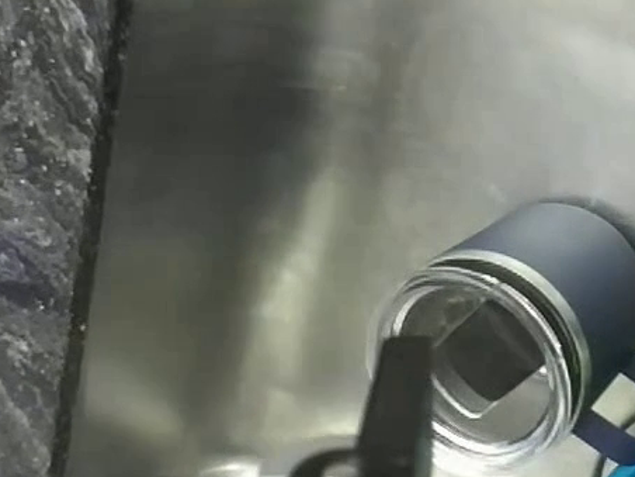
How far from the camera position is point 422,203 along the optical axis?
0.507 m

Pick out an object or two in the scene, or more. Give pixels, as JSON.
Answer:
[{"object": "clear round lid", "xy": [507, 417]}]

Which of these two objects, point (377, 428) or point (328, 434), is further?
point (328, 434)

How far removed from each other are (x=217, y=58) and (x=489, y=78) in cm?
12.4

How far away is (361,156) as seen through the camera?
52.6 centimetres

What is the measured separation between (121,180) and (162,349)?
0.361ft

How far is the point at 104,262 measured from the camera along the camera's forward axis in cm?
48.9

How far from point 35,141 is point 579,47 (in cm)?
23.5

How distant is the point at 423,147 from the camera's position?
0.497m

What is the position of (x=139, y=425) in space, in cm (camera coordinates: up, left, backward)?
(-9.7, 8.9, -55.9)

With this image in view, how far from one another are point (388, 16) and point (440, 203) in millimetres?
92

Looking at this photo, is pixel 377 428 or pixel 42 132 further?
pixel 42 132

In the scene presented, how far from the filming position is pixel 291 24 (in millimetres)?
514

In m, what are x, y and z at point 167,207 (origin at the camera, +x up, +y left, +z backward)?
(0.014, 0.068, -0.507)

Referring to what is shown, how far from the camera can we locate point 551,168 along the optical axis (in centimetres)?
45.4

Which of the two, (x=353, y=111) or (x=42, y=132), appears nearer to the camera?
(x=42, y=132)

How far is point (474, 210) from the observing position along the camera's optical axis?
1.597 feet

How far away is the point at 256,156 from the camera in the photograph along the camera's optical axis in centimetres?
53.9
